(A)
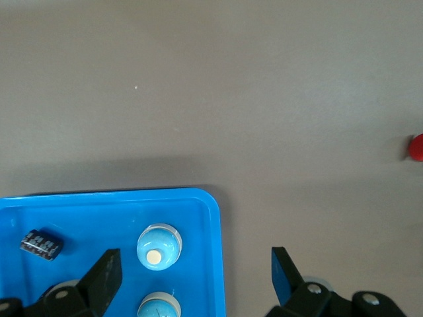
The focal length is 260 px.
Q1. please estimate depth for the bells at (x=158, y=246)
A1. 34.5 centimeters

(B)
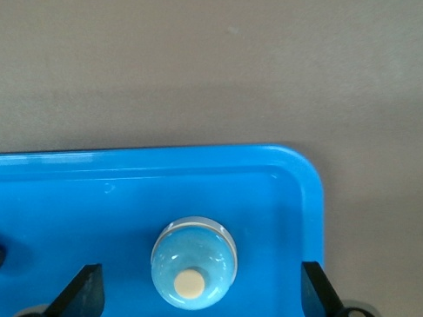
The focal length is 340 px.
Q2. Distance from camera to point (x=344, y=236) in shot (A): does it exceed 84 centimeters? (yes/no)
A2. No

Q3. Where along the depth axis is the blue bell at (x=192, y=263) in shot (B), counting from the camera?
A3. 22.6 centimeters

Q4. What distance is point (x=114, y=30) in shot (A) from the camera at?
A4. 35.6 centimeters

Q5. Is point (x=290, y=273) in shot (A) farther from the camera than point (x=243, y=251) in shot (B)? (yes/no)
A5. No

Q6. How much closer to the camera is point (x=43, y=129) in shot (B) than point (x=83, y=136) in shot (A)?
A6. 11.5 centimeters

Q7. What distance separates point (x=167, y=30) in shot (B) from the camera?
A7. 24.2 centimeters

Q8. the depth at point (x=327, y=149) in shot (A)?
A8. 36.4 centimeters

